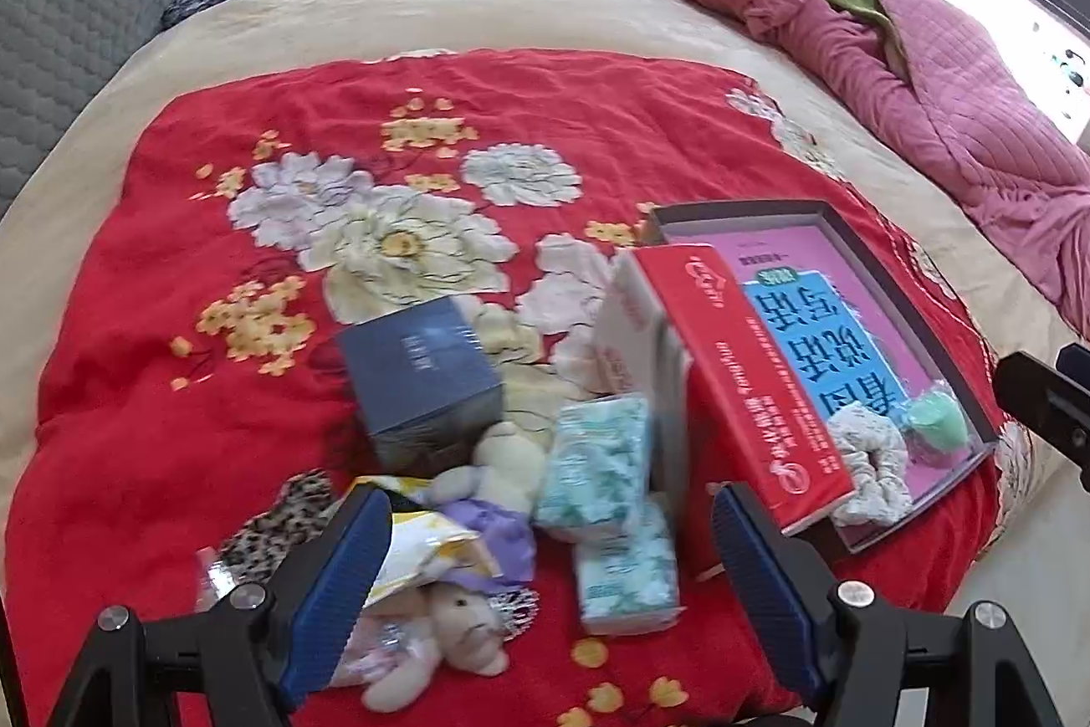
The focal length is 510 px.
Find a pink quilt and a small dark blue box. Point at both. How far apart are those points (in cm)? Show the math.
Pink quilt: at (962, 121), depth ≈ 62.4 cm
Small dark blue box: at (427, 389), depth ≈ 25.5 cm
Difference in the image plane ≈ 89.3 cm
Depth difference = 62.4 - 25.5 = 36.9 cm
Total distance = √(difference in the image plane² + depth difference²) = √(89.3² + 36.9²) = 96.6 cm
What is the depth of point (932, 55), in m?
0.70
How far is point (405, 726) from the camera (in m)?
0.20
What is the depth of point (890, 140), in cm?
69.8
